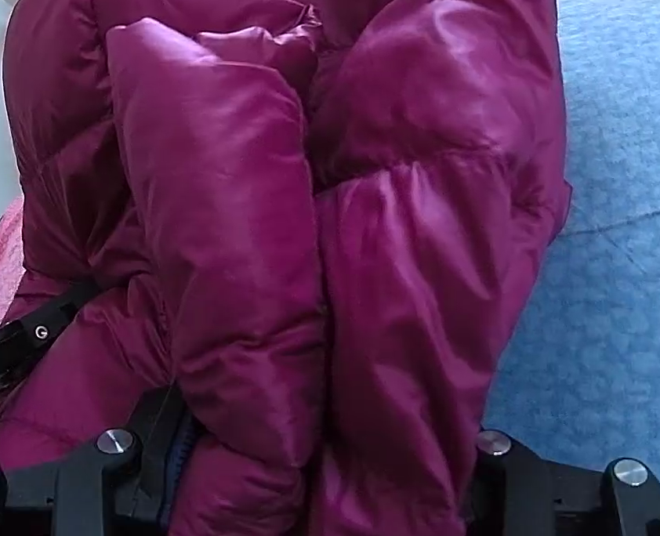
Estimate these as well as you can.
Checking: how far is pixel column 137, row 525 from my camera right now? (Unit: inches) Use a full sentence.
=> From the lens, pixel column 137, row 525 is about 2.6 inches away.
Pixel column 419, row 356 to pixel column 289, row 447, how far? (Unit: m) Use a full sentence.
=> The distance from pixel column 419, row 356 to pixel column 289, row 447 is 0.025 meters.
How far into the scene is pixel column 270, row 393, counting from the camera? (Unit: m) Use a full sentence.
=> From the lens, pixel column 270, row 393 is about 0.077 meters away.
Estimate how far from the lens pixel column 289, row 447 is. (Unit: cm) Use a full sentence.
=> In this image, the depth of pixel column 289, row 447 is roughly 7.6 centimeters.
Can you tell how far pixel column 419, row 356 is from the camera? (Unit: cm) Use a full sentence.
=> Pixel column 419, row 356 sits 7.4 centimeters from the camera.
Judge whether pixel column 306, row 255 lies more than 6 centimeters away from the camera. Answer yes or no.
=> yes
